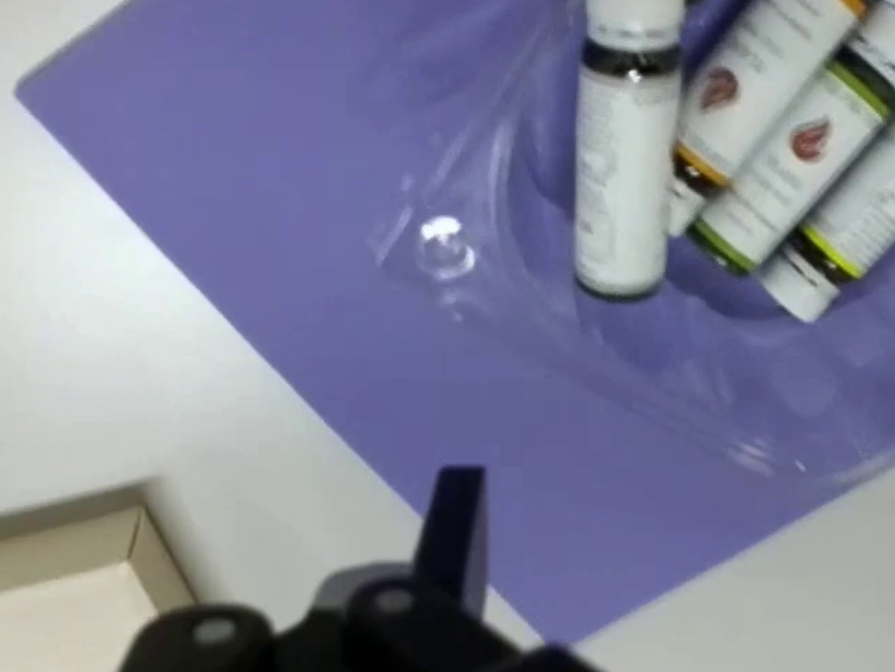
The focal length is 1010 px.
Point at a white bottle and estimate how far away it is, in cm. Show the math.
Location: (628, 155)
Opposite edges: (575, 123), (674, 133)
Apparent size = √((674 - 575)² + (133 - 123)²) = 100 px
Physical size ≈ 2.3 cm
Depth = focal length × physical size / apparent size = 1010 × 2.3 / 100 = 23.2 cm
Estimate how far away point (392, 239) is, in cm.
28.7
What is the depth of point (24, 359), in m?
0.288
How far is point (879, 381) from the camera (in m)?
0.337
